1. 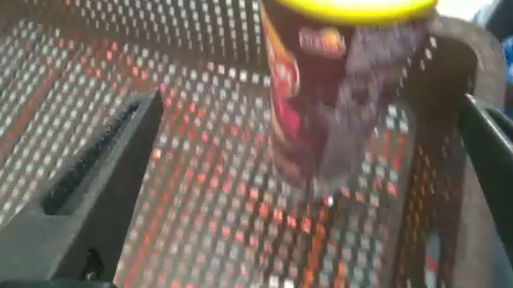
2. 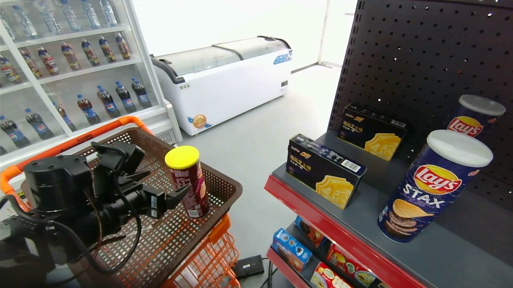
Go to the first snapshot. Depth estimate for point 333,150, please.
Roughly 18.2 cm.
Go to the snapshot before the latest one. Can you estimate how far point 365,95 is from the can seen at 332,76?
Just about 1.8 cm.
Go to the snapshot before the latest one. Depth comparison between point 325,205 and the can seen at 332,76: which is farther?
Point 325,205.
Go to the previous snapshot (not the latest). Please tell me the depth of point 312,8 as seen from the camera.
About 10.1 cm.
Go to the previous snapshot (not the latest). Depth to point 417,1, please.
Close to 9.8 cm.
